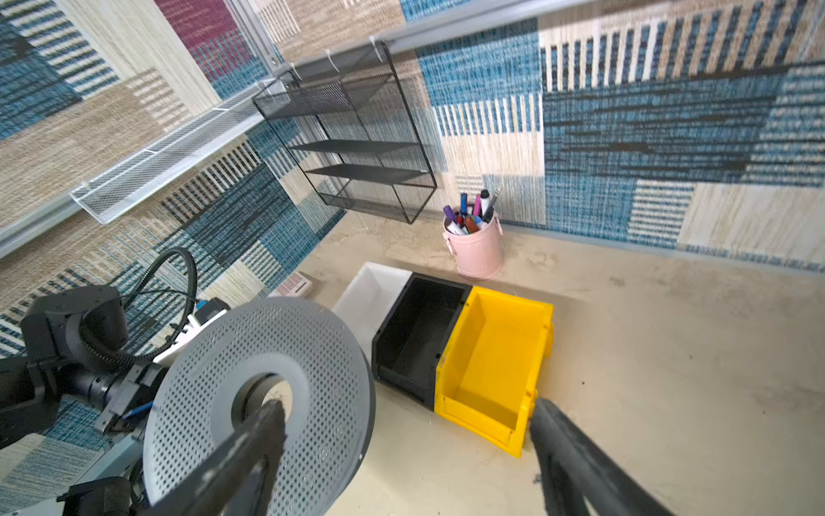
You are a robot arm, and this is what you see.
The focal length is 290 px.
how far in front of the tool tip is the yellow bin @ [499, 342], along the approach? about 30.1 centimetres
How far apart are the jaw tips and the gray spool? about 21.0 centimetres
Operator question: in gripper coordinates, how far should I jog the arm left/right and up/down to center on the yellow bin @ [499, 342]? right: 15.5 centimetres, down: 24.8 centimetres
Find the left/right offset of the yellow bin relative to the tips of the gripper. right: 15.5 centimetres
